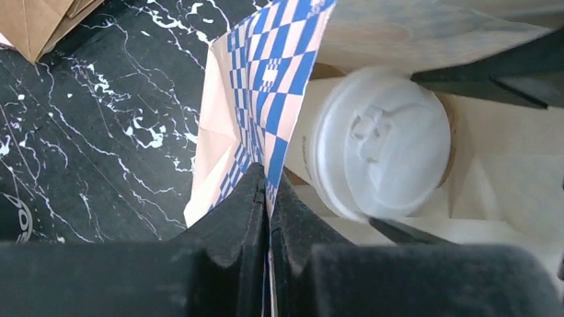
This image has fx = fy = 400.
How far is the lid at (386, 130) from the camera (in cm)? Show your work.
Actual span ~ 7.8 cm
Endpoints: (355, 215), (407, 76)
Apparent span = sqrt((407 - 355)**2 + (215 - 76)**2) = 148 px
Distance = focal length * actual span / apparent span = 400 * 7.8 / 148 = 21.1 cm
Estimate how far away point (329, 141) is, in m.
0.198
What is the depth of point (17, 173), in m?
0.396
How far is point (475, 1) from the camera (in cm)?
13.3
